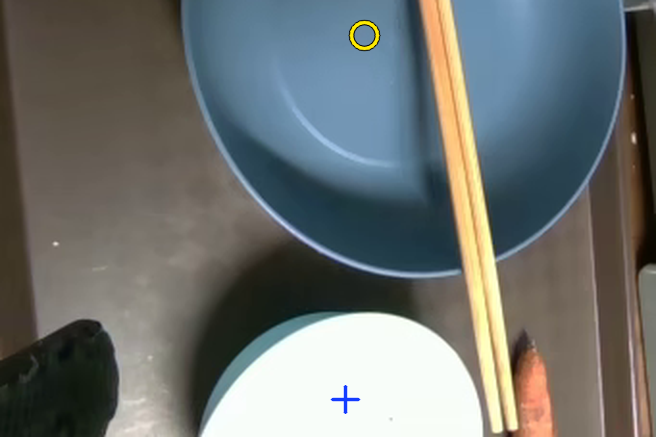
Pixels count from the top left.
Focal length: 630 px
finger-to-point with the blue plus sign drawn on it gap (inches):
7.8
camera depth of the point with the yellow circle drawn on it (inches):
11.4
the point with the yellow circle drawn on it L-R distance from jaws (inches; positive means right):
-0.7
